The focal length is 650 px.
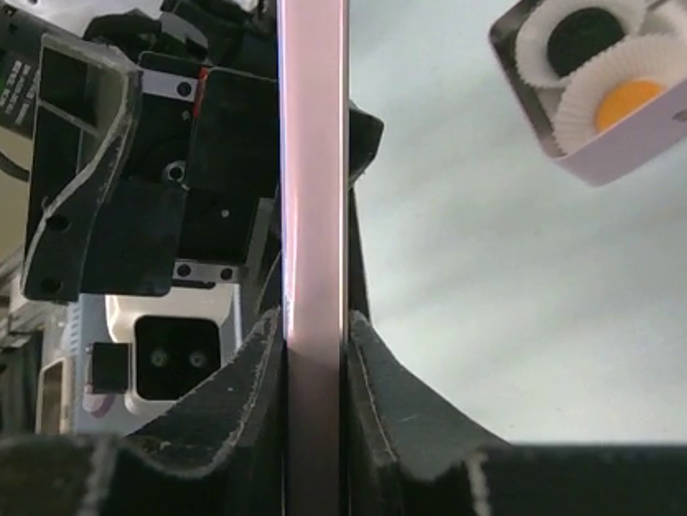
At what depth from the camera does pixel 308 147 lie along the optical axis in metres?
0.114

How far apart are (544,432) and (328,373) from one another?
30.6 cm

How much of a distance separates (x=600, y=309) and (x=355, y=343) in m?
0.295

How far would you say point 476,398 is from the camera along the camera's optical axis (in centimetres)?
42.0

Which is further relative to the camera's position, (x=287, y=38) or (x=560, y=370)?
(x=560, y=370)

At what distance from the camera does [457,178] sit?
469 mm

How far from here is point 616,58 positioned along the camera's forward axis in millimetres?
373

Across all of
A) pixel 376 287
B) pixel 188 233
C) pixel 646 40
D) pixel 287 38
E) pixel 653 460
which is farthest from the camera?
pixel 376 287

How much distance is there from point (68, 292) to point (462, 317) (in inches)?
10.73

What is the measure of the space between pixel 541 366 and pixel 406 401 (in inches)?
12.75

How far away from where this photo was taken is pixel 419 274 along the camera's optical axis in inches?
18.70

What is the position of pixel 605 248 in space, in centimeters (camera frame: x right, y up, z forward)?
(15.3, 0.6, 38.2)

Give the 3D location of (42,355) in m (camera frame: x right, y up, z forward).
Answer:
(-0.475, -0.153, 0.994)

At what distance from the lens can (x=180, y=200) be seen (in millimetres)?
267

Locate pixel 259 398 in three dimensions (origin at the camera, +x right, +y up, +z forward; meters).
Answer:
(-0.012, -0.020, 0.094)

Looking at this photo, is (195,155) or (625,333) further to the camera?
(625,333)

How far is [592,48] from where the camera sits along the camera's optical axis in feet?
1.292

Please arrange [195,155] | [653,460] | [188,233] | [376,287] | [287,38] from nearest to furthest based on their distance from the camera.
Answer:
[653,460] < [287,38] < [195,155] < [188,233] < [376,287]

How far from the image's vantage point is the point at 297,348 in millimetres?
115

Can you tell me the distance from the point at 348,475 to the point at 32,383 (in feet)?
3.519

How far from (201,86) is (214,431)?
0.203 meters

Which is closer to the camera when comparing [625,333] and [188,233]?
[188,233]

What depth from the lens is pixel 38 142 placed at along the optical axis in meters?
0.231
